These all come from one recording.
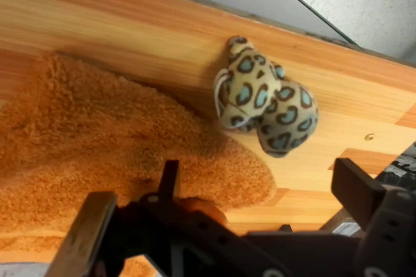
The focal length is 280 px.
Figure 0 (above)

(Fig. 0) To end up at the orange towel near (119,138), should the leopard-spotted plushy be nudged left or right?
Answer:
Left.
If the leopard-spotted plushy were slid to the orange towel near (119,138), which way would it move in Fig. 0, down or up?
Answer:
Down.
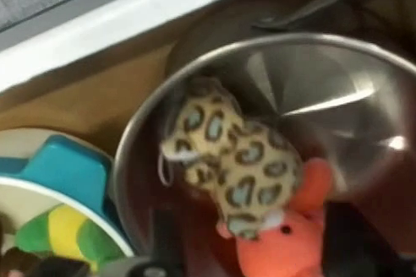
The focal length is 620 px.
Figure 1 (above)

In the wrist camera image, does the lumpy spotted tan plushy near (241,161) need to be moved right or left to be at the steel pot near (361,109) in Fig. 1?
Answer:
Right.
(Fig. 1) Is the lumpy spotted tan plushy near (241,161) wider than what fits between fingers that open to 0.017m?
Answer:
Yes.
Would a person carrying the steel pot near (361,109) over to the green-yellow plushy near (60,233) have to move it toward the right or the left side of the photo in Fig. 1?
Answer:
Left.
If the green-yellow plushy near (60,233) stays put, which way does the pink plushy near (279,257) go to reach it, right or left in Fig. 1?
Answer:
Left.
